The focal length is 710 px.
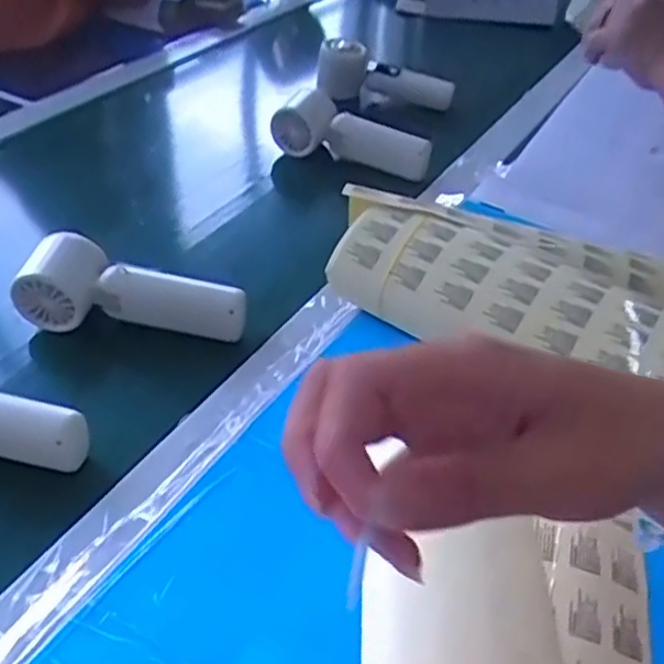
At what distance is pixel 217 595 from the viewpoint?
363 mm

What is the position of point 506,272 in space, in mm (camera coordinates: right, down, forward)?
(122, -42, 496)

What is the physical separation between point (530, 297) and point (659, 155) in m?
0.47

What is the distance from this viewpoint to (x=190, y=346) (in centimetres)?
53.0

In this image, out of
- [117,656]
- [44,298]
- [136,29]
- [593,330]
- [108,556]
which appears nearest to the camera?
[117,656]

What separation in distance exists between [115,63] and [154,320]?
701mm

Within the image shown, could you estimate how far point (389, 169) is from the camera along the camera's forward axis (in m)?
0.73

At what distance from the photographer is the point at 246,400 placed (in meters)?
0.48

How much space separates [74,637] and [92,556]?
4.7cm

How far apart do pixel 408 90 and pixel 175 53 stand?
1.388 ft

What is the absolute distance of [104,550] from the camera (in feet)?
1.26

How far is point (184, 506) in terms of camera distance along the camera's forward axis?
0.40 m

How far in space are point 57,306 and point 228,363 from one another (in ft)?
0.42

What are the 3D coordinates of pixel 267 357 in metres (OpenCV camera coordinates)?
(-0.047, 0.019, 0.520)

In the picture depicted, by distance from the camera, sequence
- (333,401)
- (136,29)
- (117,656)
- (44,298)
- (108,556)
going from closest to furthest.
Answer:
(333,401) → (117,656) → (108,556) → (44,298) → (136,29)

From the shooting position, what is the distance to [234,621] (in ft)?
1.16

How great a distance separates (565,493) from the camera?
206mm

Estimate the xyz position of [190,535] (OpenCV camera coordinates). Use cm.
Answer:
(-7.7, 11.1, 38.4)

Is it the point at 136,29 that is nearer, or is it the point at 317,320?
the point at 317,320

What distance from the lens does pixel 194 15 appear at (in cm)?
102.4

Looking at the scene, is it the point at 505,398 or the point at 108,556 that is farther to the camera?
the point at 108,556

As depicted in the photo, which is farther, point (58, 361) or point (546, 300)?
point (58, 361)

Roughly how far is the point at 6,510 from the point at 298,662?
19.6cm
